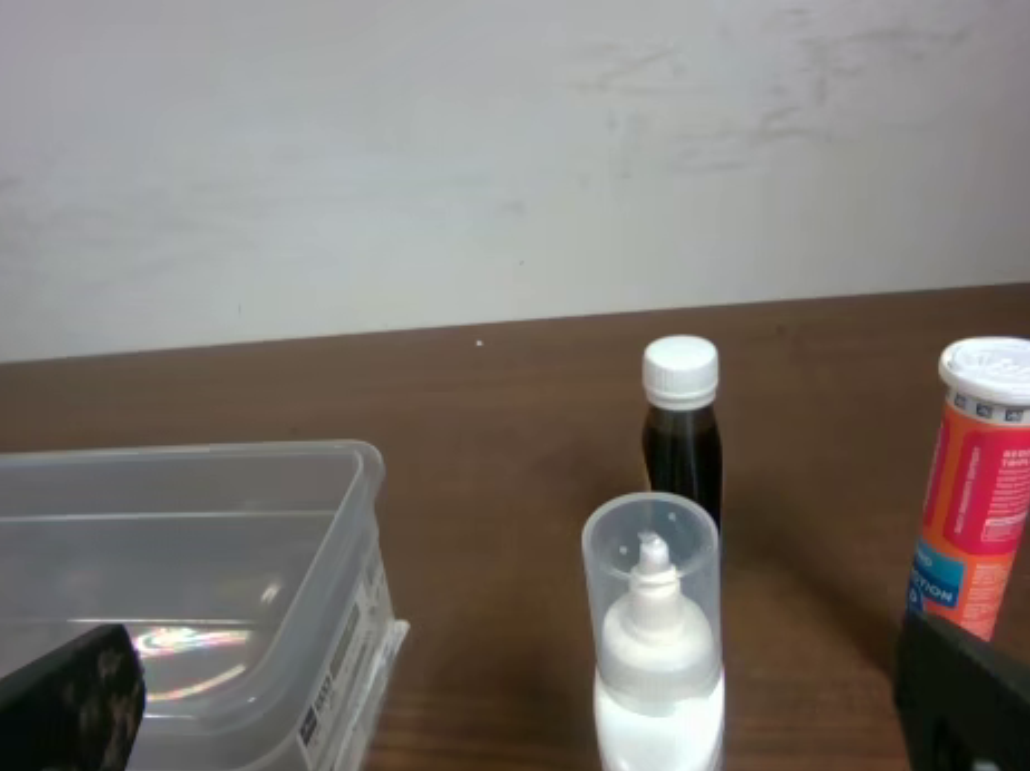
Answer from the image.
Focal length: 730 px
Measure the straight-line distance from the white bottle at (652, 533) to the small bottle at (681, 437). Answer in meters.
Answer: 0.150
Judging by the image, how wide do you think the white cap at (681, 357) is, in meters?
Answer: 0.029
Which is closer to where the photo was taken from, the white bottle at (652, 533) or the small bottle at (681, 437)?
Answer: white bottle
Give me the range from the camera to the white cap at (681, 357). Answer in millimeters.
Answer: 293
